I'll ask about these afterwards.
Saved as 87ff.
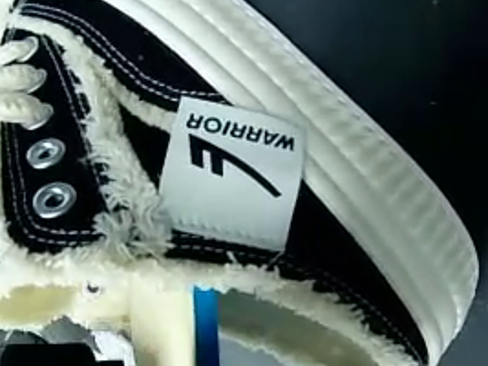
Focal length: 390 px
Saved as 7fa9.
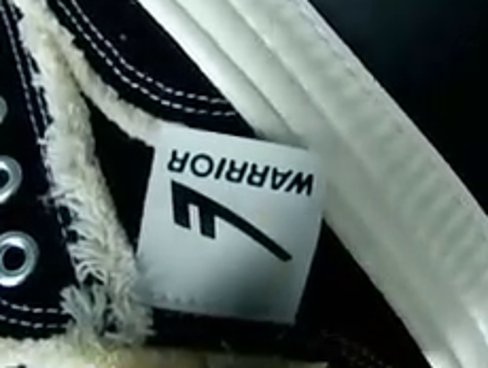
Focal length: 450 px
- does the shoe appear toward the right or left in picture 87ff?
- left
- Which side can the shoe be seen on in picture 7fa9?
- left
